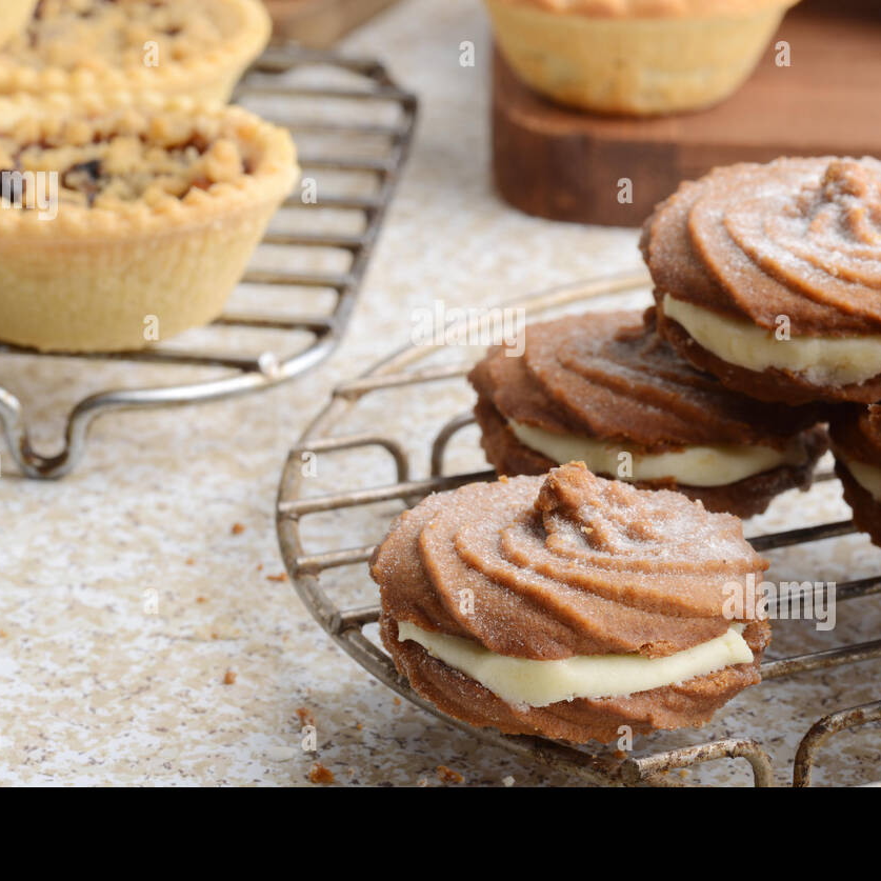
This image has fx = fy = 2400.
length of the cream-filled sandwich cookie near (569, 606):
5.2 centimetres
farther item, the pastry-topped pie near (89, 214) vs the buttercream filling near (578, 669):
the pastry-topped pie
the cream-filled sandwich cookie near (569, 606) camera depth:
31.6 centimetres
